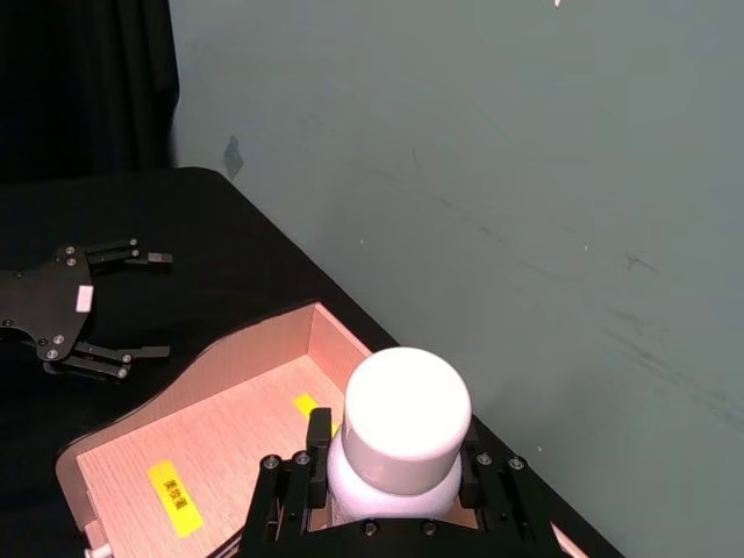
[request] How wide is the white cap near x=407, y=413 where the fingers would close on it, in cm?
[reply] approximately 3 cm
